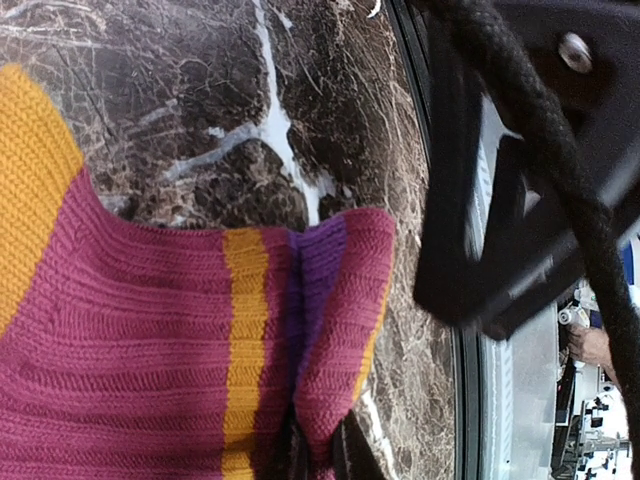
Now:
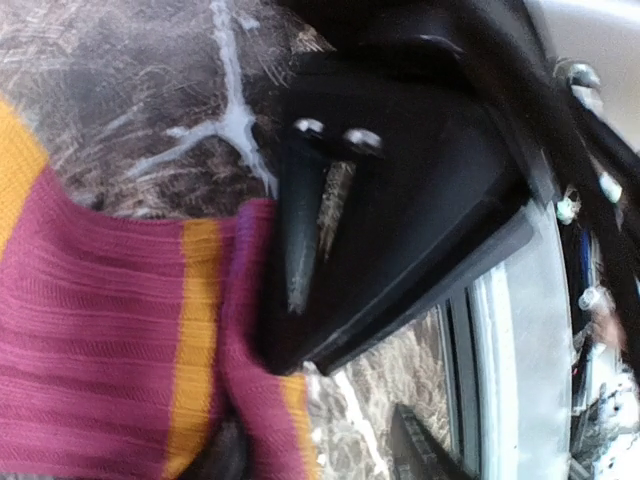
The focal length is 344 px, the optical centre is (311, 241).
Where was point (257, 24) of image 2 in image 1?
[294, 24]
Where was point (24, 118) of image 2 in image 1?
[52, 100]
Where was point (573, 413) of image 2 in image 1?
[556, 428]
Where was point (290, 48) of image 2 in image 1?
[328, 52]
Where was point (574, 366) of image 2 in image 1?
[559, 383]
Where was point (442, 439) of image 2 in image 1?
[448, 454]
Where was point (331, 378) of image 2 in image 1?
[359, 397]
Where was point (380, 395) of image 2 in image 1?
[400, 413]
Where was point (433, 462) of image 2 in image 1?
on the gripper
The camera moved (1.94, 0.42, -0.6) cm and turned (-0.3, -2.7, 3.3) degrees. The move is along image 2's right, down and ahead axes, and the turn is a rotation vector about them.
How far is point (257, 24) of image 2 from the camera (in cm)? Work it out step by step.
Same point in image 1: (294, 24)
Lens distortion: too large to triangulate
Estimated depth ≈ 13.5 cm
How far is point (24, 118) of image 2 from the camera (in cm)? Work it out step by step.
Same point in image 1: (52, 100)
Lens distortion: too large to triangulate
Estimated depth ≈ 6.9 cm
